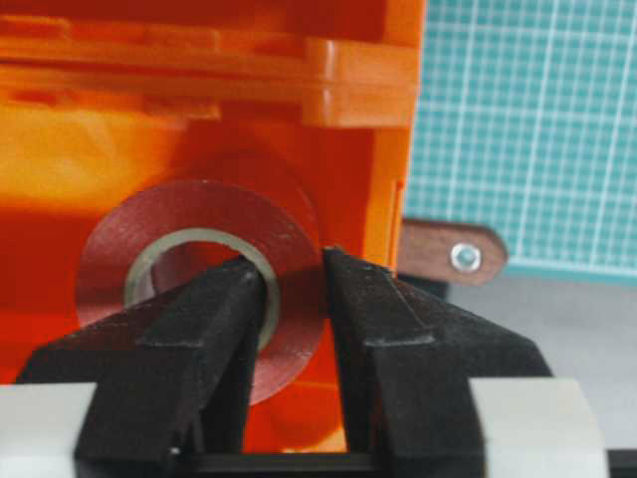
### How far off is the surface at (29, 143) from whoever took this picture? Answer in inches. Leave out the unit.
9.1

### is the camera less than 27 inches away from the surface at (620, 341)
Yes

### Estimate depth: the surface at (454, 317). Answer in inches. Leave out the unit.
4.2

### If I drew a straight line from the surface at (620, 341) to the surface at (245, 320), how long would it be? Answer in inches. Leave out the unit.
16.0

### What's the camera's distance to the surface at (309, 187)? Answer in inches. Leave out the unit.
8.7

### What's the 3D distance the surface at (29, 143) to the surface at (454, 317)? Answer in inches. Leave out the unit.
7.3

### Camera-wise, the surface at (298, 309) or the surface at (605, 320), which is closer?
surface at (298, 309)

